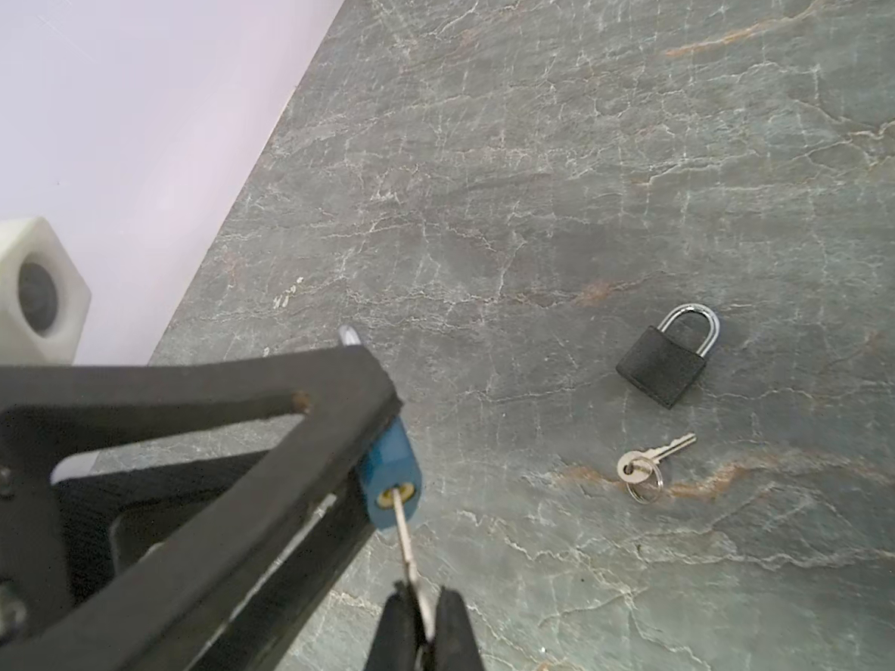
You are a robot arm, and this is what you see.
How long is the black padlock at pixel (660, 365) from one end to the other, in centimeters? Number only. 5.4
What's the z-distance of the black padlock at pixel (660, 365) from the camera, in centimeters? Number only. 25.6
